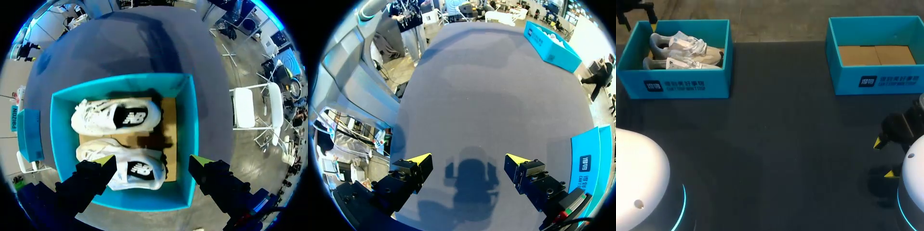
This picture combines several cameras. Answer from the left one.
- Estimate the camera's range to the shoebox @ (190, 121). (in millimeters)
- Roughly 190 mm.
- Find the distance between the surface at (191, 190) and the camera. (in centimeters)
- Roughly 16.6 cm.
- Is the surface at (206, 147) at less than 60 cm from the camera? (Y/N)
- Y.
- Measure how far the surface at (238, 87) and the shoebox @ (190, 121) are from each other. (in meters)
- Roughly 1.612 m.
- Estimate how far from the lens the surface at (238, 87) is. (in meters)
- Roughly 1.103 m.
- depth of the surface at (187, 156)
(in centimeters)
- Roughly 20.3 cm.
